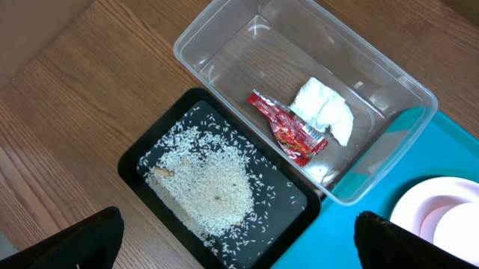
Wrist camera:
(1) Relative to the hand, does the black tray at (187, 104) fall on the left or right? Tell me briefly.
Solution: The answer is left.
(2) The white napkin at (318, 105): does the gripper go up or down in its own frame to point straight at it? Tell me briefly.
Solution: It's down.
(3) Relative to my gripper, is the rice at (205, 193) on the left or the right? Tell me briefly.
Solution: Going by the photo, left.
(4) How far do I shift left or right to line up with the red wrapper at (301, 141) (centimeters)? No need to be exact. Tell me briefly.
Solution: From here, 9 cm right.
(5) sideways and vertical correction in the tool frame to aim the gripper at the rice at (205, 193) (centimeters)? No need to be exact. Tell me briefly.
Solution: Go 6 cm left and 19 cm down.
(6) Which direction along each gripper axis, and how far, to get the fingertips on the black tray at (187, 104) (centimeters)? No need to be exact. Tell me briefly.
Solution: Move 9 cm left, 6 cm down and 32 cm forward.
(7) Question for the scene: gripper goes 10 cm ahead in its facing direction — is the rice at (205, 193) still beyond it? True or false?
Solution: true
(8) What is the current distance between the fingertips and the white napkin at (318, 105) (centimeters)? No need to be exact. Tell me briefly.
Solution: That's about 31 cm.
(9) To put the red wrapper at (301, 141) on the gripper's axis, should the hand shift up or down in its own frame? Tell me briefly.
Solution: The gripper should go down.
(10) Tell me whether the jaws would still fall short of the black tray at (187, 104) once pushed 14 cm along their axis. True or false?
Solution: true
